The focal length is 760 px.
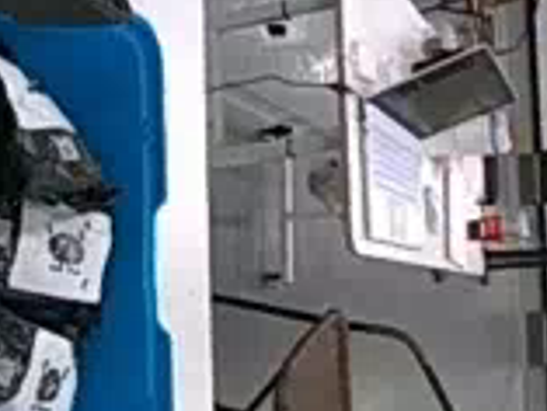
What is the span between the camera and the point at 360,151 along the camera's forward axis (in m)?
1.279

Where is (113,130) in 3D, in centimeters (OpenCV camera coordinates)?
(-10.1, -4.8, 51.9)

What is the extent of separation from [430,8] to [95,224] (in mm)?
4503

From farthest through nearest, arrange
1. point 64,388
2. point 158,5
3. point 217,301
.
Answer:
point 217,301
point 158,5
point 64,388

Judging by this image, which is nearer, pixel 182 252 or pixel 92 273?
pixel 92 273

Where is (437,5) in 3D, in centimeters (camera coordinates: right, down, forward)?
(106.5, -129.6, 482.1)

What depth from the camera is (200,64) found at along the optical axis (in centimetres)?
72.7

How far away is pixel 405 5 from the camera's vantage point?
168.0 cm

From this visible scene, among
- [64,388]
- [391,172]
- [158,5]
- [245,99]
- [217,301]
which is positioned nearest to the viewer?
[64,388]

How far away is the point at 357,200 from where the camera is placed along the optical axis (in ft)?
4.137

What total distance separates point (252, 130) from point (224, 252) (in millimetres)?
462

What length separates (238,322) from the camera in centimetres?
234.2

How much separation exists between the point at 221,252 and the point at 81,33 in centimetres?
180.8

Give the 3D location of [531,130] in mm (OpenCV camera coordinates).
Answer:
(2928, -857, 8271)

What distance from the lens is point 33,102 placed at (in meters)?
0.448

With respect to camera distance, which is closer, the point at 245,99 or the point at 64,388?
the point at 64,388

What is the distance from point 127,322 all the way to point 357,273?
118.40 inches

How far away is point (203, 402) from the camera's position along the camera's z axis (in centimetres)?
68.3

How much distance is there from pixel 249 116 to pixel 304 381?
1.079 metres

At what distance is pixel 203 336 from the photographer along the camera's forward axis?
0.692 m

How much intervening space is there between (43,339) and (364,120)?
0.935m

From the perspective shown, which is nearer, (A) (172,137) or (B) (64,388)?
(B) (64,388)

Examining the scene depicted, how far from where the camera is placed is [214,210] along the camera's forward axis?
7.420 ft
